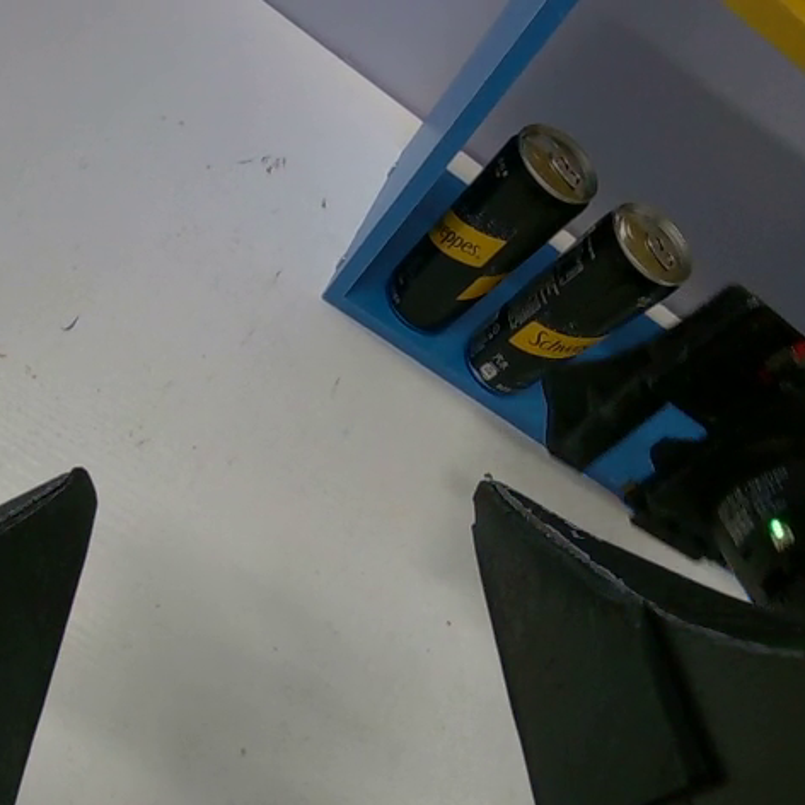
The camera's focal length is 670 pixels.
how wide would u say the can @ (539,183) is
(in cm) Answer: 5.3 centimetres
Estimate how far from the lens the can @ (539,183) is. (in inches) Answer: 13.8 inches
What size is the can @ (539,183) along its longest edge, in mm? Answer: 148 millimetres
